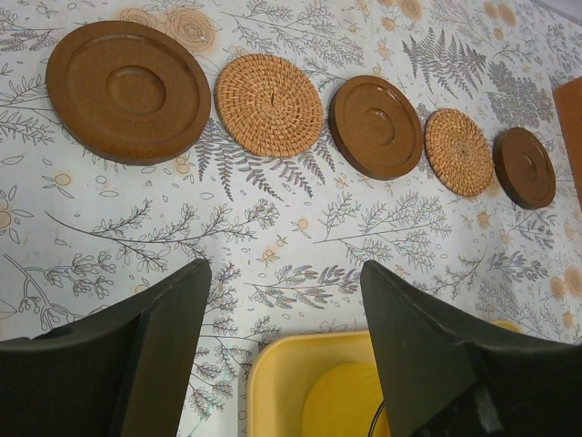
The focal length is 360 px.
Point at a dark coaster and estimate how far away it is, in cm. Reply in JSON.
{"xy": [130, 91], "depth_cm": 25.4}
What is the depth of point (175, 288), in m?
0.108
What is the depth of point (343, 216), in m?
0.318
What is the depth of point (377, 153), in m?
0.342
